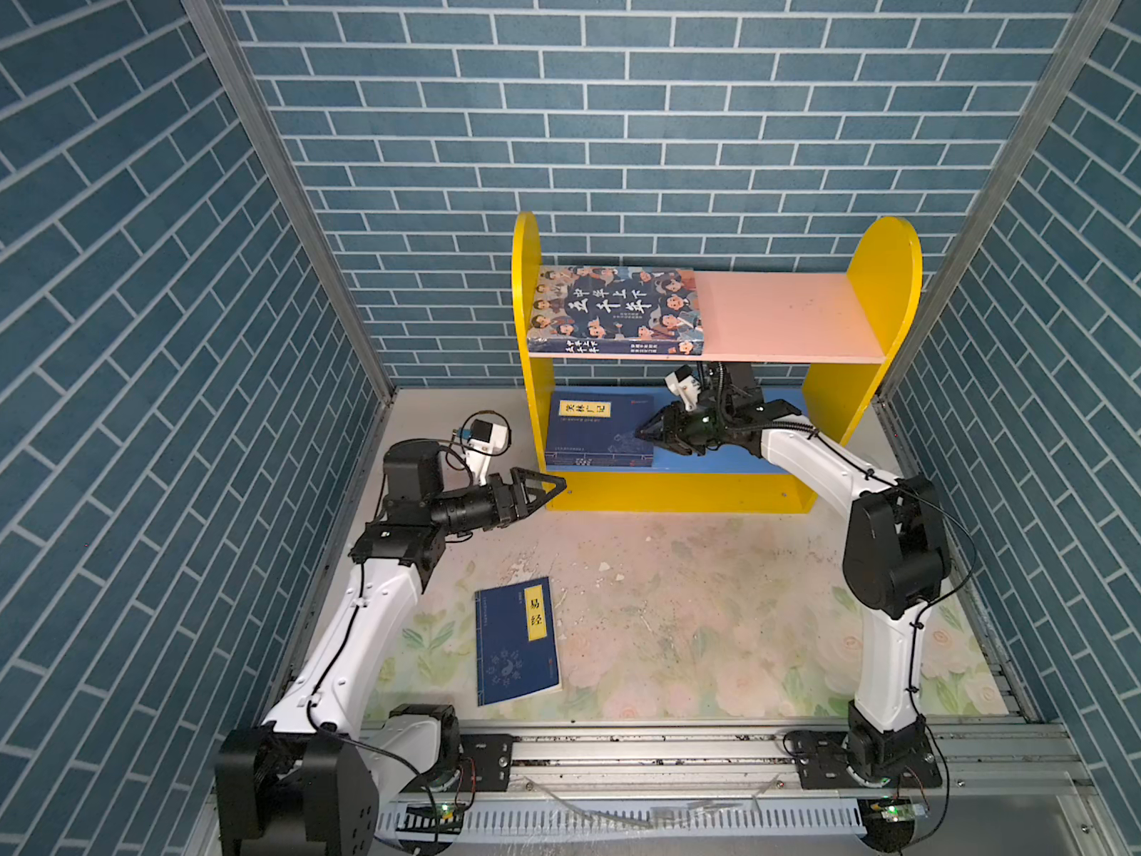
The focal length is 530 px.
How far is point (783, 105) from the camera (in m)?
0.82
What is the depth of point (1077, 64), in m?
0.76
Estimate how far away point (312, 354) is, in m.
1.00
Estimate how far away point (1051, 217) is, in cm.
80.9
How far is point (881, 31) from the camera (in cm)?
74.9
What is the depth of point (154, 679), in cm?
63.9
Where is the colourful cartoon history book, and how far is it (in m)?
(577, 309), 0.736 m
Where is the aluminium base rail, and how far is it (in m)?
(515, 791), 0.734 m
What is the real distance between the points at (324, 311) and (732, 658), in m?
1.00
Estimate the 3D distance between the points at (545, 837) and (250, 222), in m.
1.00
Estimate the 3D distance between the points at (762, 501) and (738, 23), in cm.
77.7
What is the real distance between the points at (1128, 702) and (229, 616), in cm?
123.5
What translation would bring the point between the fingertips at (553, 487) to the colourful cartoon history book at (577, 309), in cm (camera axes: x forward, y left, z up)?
-1.9, -3.6, 25.1
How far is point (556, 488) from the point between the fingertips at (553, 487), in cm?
4.5
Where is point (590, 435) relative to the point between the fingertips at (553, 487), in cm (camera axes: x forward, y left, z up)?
17.7, -4.4, 7.5
